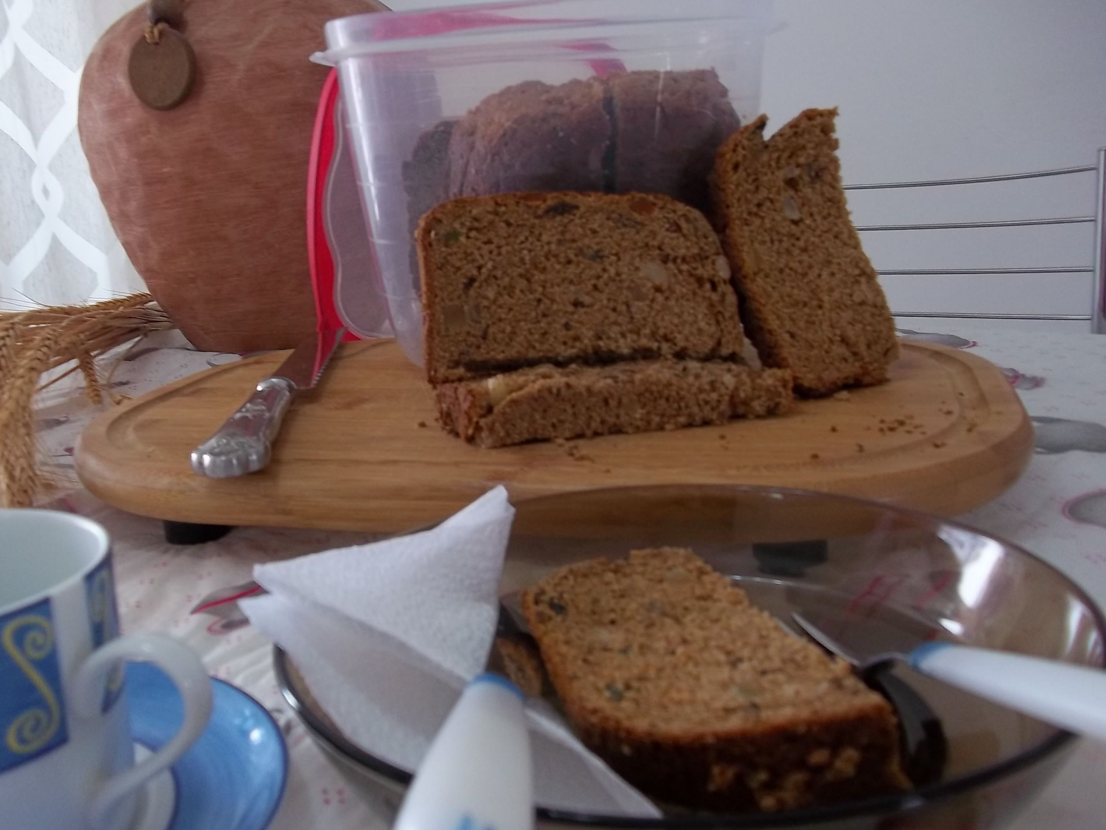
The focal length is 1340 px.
Q1. In this picture, how far from the camera is the slice of brown bread at pixel <705, 689>? Answer in metres.
A1. The range from the camera to the slice of brown bread at pixel <705, 689> is 0.347 meters.

Q2. Tell me the distance from the viewpoint to the butter knife at pixel <264, 412>. Answer in metres.
A2. From the viewpoint of this photo, the butter knife at pixel <264, 412> is 0.592 meters away.

Q3. What is the depth value of the cup handle at pixel <177, 674>? Answer in metres.
A3. The picture puts the cup handle at pixel <177, 674> at a depth of 0.340 meters.

